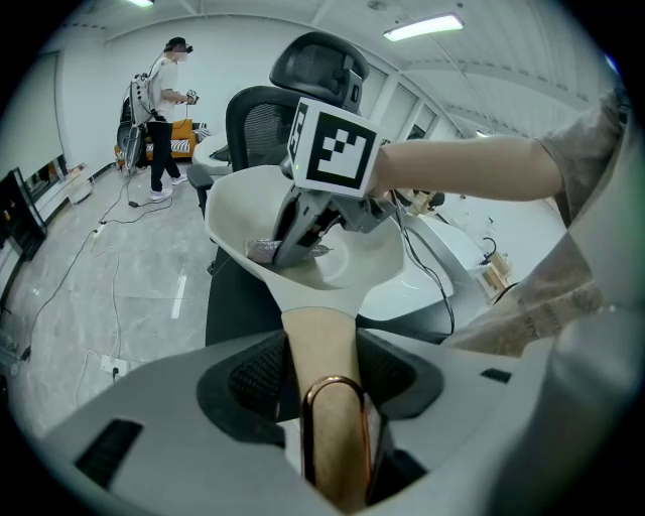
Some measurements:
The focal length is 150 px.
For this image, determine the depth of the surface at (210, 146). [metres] 1.750 m.
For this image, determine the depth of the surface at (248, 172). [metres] 0.242 m.
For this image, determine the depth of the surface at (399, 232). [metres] 0.247 m.
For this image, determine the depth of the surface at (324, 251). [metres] 0.230 m.
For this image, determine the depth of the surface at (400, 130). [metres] 2.862 m.
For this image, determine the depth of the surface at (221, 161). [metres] 1.831 m.
